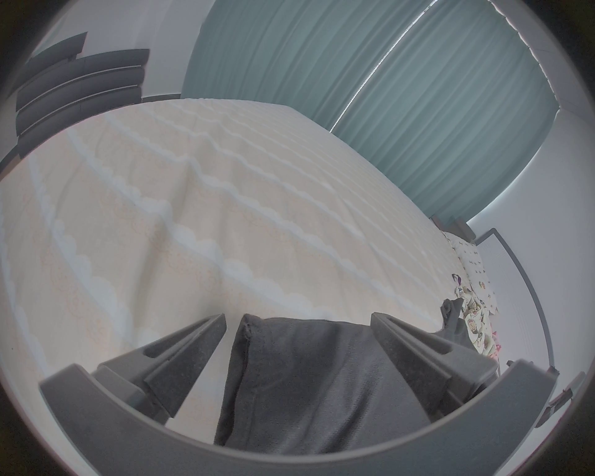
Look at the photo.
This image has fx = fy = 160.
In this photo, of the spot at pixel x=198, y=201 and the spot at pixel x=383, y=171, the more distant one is the spot at pixel x=383, y=171.
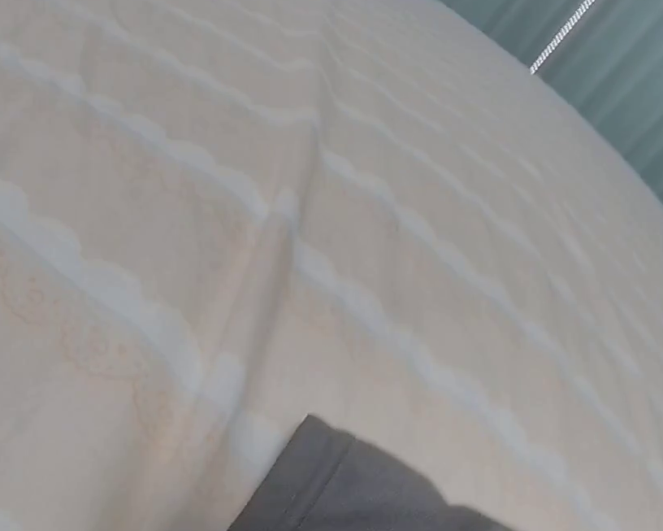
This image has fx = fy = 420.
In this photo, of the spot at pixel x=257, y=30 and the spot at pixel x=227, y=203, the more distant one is the spot at pixel x=257, y=30.
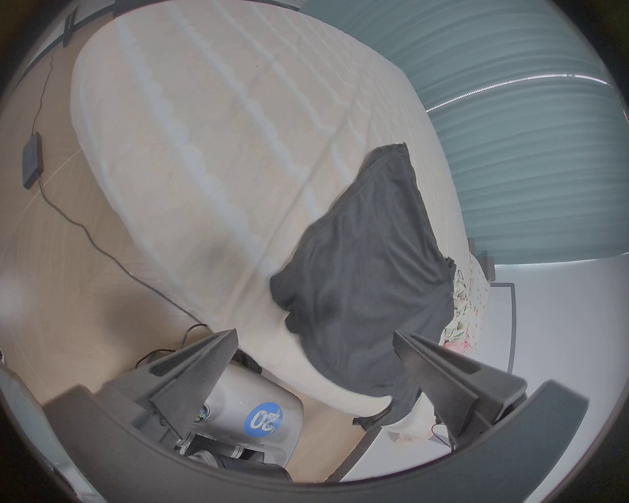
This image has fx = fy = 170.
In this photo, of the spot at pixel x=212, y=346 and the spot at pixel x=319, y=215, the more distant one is the spot at pixel x=319, y=215.
